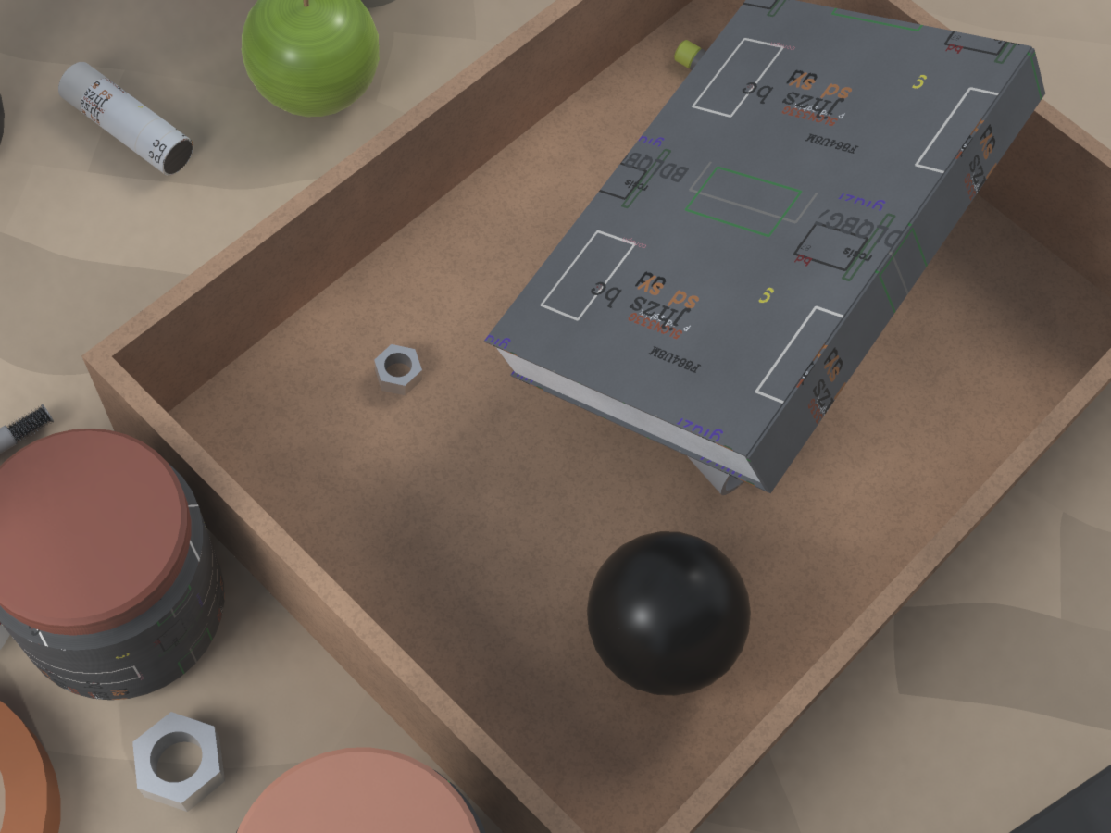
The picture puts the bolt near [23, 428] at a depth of 66.5 centimetres.
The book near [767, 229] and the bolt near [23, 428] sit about 33.3 centimetres from each other.
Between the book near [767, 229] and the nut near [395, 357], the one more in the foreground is the book.
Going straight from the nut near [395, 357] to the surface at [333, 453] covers 5.4 centimetres.
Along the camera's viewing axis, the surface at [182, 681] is 63.2 centimetres out.
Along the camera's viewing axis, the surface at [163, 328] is 62.7 centimetres out.
